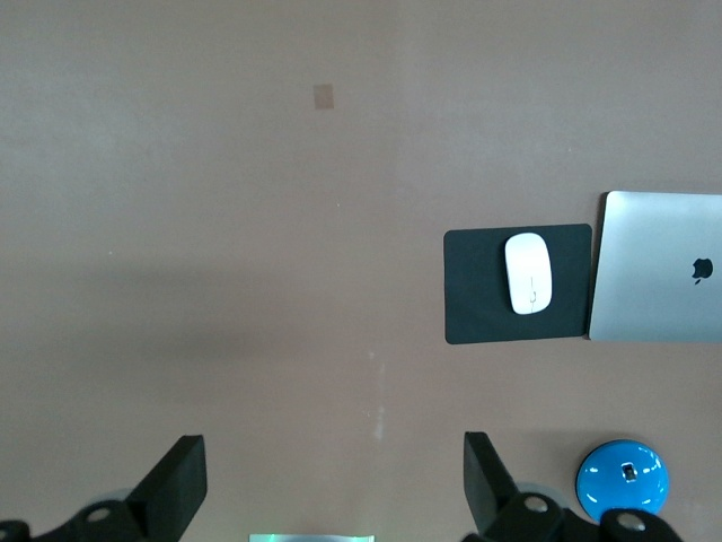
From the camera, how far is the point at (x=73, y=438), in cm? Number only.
62.8

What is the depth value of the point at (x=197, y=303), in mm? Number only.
596

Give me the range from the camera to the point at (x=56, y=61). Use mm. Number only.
531

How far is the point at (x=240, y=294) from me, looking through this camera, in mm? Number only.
596

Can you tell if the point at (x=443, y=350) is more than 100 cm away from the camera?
no

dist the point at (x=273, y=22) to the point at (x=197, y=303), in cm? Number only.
37.3

